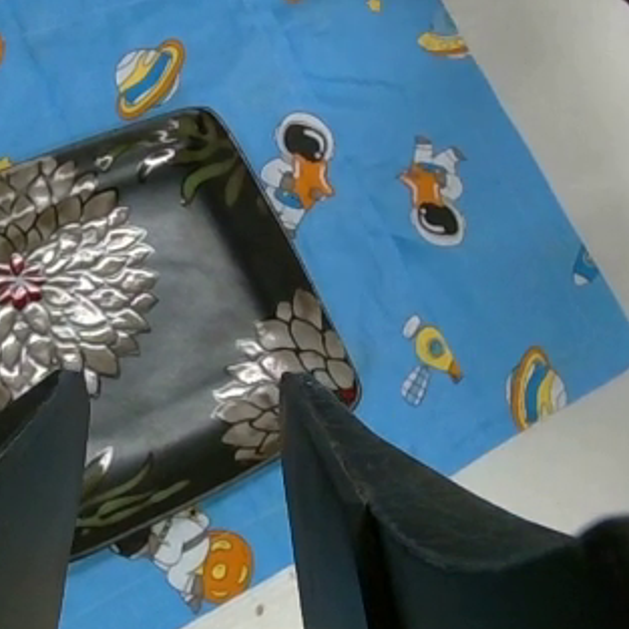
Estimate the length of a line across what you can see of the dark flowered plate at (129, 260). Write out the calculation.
Real size ≈ 19.1 cm
Edges: (43, 158), (209, 491)
Size in the image = √((209 - 43)² + (491 - 158)²) = 372 px
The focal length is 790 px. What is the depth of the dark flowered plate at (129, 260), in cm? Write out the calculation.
Distance = focal length × real size / size in the image = 790 × 19.1 / 372 = 40.6 cm
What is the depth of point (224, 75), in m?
0.47
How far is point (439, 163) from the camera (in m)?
0.49
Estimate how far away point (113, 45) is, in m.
0.46
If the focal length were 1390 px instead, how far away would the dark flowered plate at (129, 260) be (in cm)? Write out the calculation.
Distance = focal length × real size / size in the image = 1390 × 19.1 / 372 = 71.4 cm
